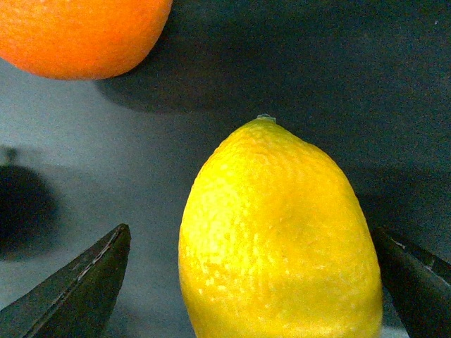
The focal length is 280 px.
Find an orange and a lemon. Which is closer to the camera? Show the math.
Orange: at (78, 36), depth ≈ 9.3 cm
Lemon: at (278, 233), depth ≈ 6.9 cm
Comparison: 6.9 < 9.3
Answer: lemon
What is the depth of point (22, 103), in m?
0.166
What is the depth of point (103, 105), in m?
0.154
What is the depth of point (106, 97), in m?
0.154
